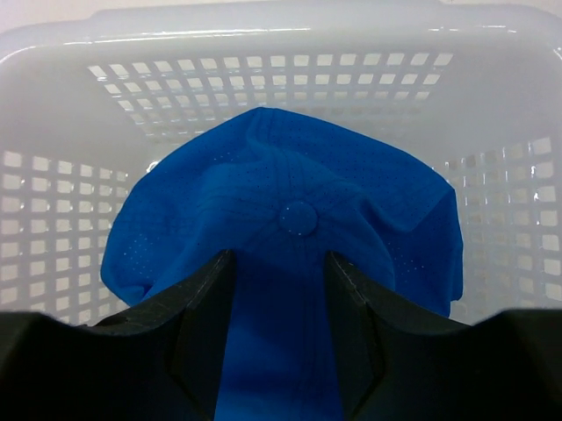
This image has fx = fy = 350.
- Given 0.4 m, is the spot at pixel (106, 290) nearer the camera than that?
- yes
- The spot at pixel (290, 403) or the spot at pixel (168, 108), farther from camera? Answer in a sentence.
- That would be the spot at pixel (168, 108).
- In this picture, how far from the camera is the spot at pixel (341, 382) in meters? A rough figure will do. Tell me briefly.
- Depth: 0.10 m.
- What's the distance from my viewpoint to the spot at pixel (48, 74) in meters? A rough figure will do. Tell me briefly.
- Depth: 0.15 m.
- Length of the straight line joining the spot at pixel (106, 290) and the spot at pixel (290, 403) in meters? A rough figure will do. Tell me briefly.
- Close to 0.13 m.
- So how far away from us is the spot at pixel (536, 88) in this picture in meters? A rough figure will do. Answer in a sentence.
- That's 0.14 m.
- Work out how far the spot at pixel (314, 310) is from the camera's viewpoint. [meters] A rough figure will do. Tell me briefly.
- Maybe 0.14 m.
